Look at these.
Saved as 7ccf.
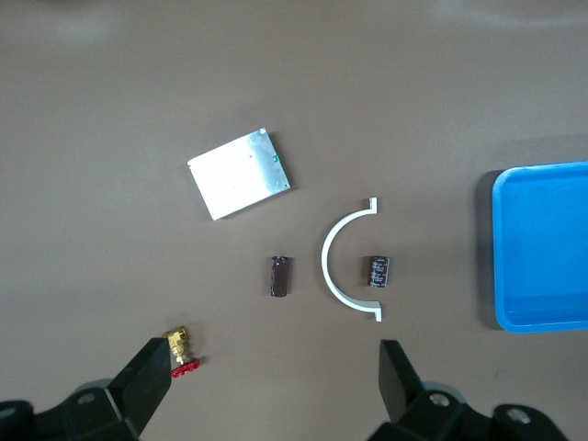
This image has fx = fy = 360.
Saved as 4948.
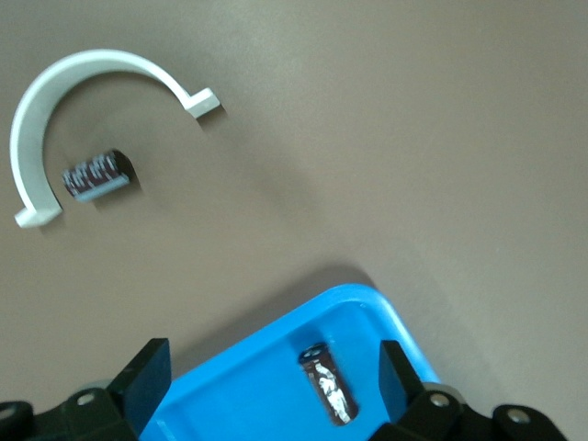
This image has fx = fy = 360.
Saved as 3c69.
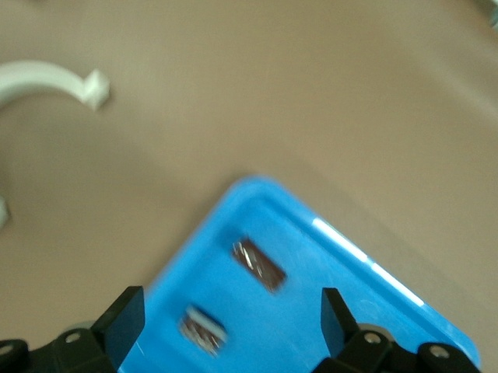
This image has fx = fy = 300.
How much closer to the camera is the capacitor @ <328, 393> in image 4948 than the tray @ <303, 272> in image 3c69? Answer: 5.4 cm
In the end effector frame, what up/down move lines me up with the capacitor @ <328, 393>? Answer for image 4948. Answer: down 8.5 cm
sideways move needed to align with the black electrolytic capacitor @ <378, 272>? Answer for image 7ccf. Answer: right 13.7 cm
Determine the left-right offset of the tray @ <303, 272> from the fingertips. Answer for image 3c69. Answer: right 6.9 cm
